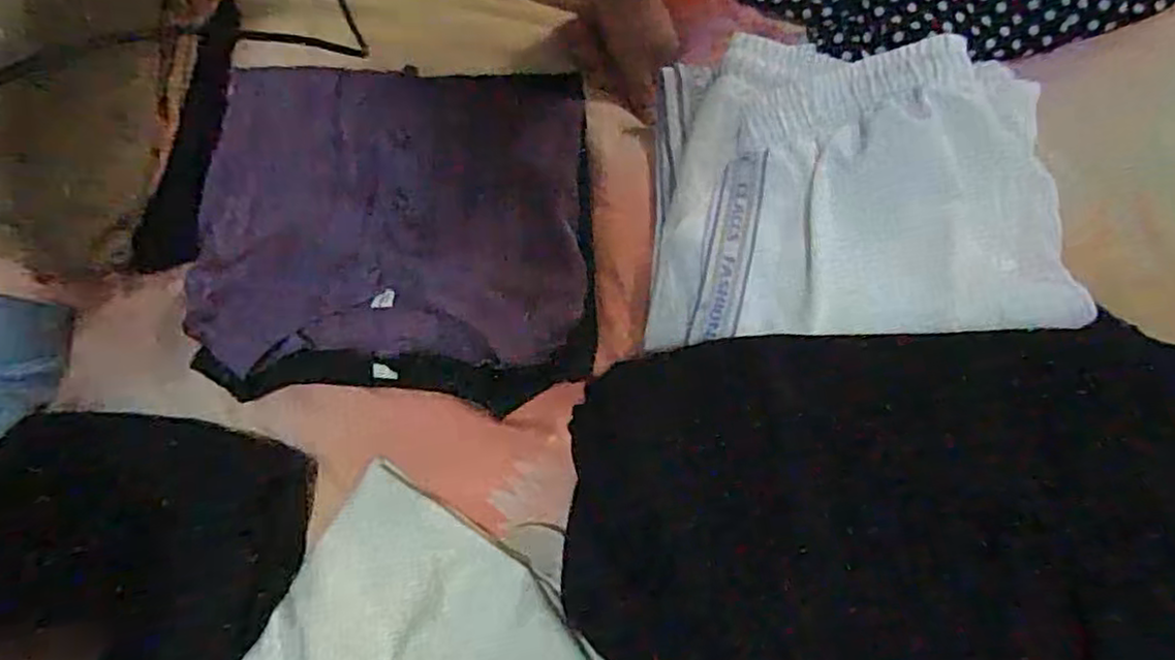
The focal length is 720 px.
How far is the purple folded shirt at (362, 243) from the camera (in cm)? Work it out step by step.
Opposite edges: (197, 220), (585, 220)
Real size ≈ 26.9 cm
Apparent size = 585 - 197 = 388 px
Distance from the camera = focal length × real size / apparent size = 720 × 26.9 / 388 = 49.9 cm
